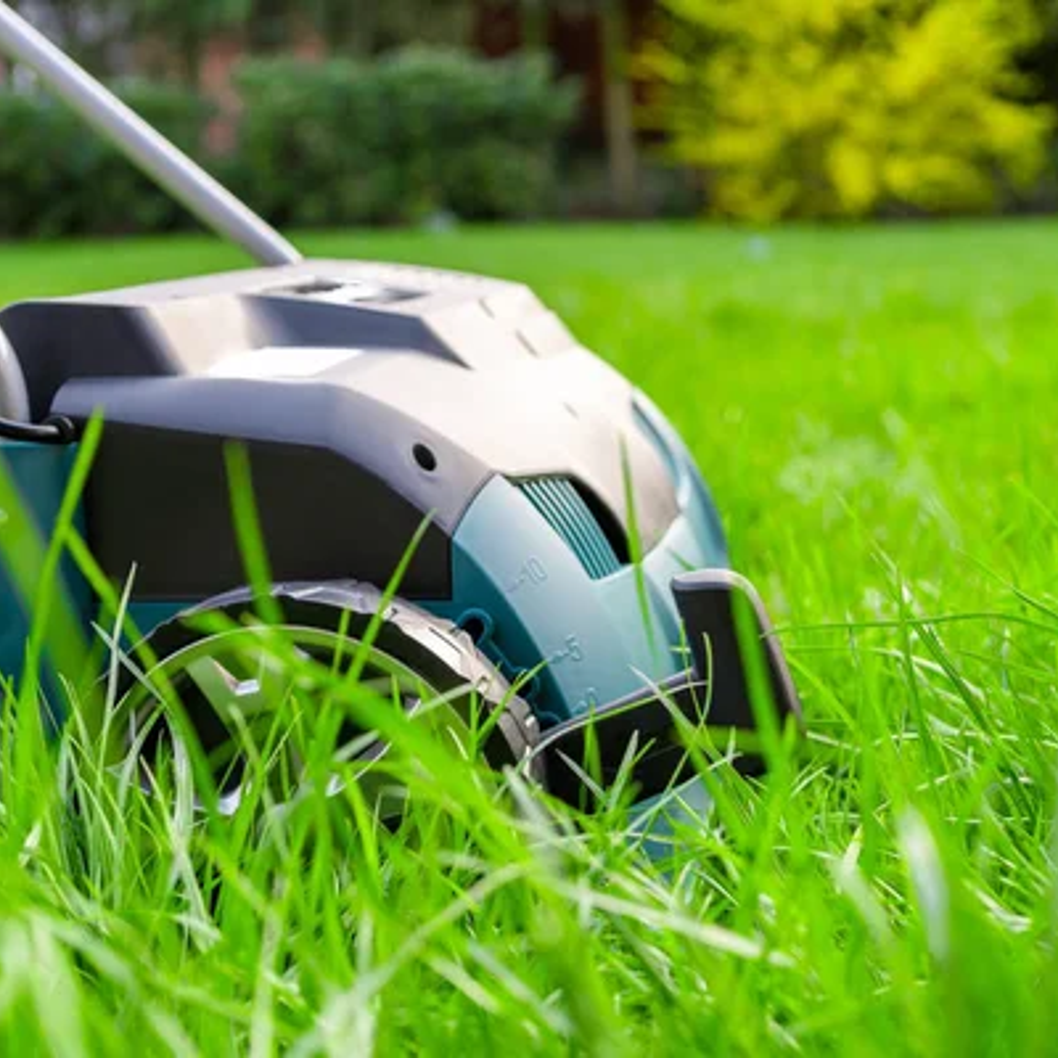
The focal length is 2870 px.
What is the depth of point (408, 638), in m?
1.283
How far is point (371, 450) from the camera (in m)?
1.341
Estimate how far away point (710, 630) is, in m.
1.325
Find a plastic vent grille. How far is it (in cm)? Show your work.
Pixel: (575, 525)
Opposite edges: (538, 480), (614, 572)
Apparent span = sqrt((614 - 538)^2 + (572 - 480)^2) = 119 px
Real span ≈ 6.1 cm
Distance from the camera = focal length * real span / apparent span = 2870 * 6.1 / 119 = 147.1 cm
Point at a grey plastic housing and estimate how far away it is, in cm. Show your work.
Pixel: (329, 416)
Opposite edges: (33, 406), (657, 437)
Apparent span = sqrt((657 - 33)^2 + (437 - 406)^2) = 625 px
Real span ≈ 30.1 cm
Distance from the camera = focal length * real span / apparent span = 2870 * 30.1 / 625 = 138.2 cm
